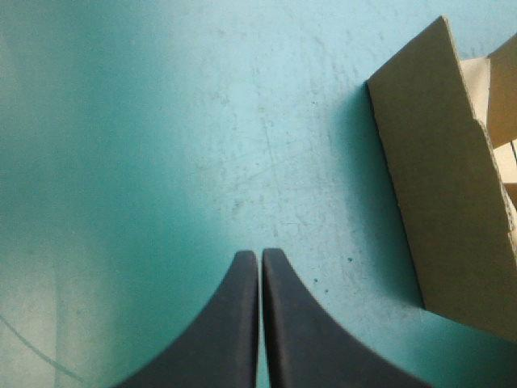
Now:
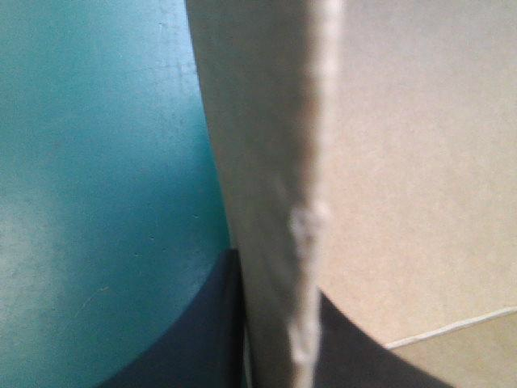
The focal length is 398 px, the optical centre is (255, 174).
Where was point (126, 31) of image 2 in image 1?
[286, 117]
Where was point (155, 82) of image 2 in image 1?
[310, 155]
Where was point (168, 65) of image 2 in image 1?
[319, 140]
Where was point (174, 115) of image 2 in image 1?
[326, 180]
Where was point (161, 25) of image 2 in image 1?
[311, 110]
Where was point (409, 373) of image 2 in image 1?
on the gripper
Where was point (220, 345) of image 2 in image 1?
on the gripper
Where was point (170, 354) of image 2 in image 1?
on the gripper
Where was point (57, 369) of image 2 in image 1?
out of view
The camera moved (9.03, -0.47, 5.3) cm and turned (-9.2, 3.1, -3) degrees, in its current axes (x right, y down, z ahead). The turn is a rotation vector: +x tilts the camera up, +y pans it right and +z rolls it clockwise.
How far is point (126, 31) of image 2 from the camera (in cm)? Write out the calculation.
In image 1: (286, 117)
Lens distortion: small
With the camera's turn undone = (286, 117) rotated by (9.2, -3.1, 3) degrees = (270, 51)
Parallax in x = 270 − 126 = 144 px
Pixels from centre = 270 − 255 = 15 px
Depth = (focal length × move right − pixels from centre × move ahead) ÷ parallax = (398 × 9.03 − 15 × 5.3) ÷ 144 = (3593.94 − 79.5) ÷ 144 = 3514.44 ÷ 144 = 24.4 cm
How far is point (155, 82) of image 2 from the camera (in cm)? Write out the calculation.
In image 1: (310, 155)
Lens distortion: small
With the camera's turn undone = (310, 155) rotated by (9.2, -3.1, 3) degrees = (292, 93)
Parallax in x = 292 − 155 = 137 px
Pixels from centre = 292 − 255 = 37 px
Depth = (focal length × move right − pixels from centre × move ahead) ÷ parallax = (398 × 9.03 − 37 × 5.3) ÷ 137 = (3593.94 − 196.1) ÷ 137 = 3397.84 ÷ 137 = 24.8 cm
